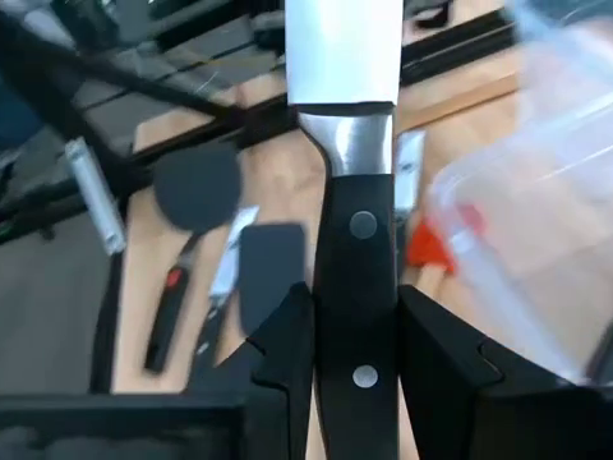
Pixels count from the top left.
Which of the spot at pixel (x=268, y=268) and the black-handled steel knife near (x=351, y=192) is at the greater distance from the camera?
the spot at pixel (x=268, y=268)
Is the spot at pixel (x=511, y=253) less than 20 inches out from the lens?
yes
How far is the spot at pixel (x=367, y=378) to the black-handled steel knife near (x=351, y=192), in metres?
0.04 metres
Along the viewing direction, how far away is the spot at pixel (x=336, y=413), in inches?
4 inches
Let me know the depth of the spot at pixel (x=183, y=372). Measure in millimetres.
403 millimetres
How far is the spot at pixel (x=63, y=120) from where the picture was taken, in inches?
20 inches
